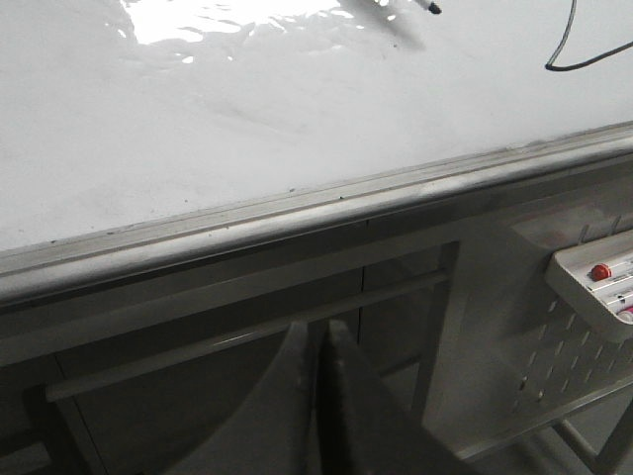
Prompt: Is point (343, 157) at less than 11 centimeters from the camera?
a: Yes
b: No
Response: b

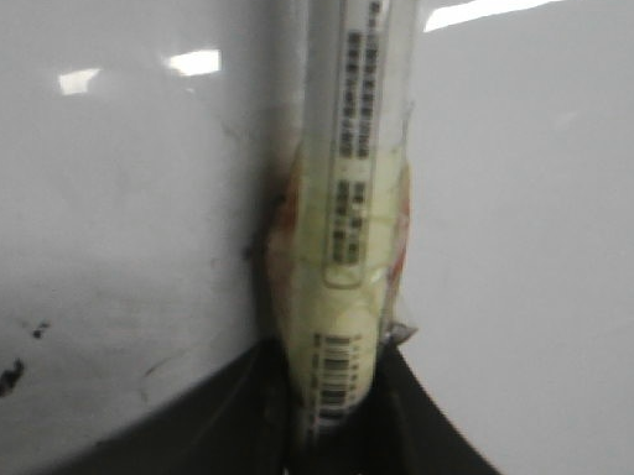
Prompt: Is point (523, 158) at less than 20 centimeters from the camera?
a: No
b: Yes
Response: b

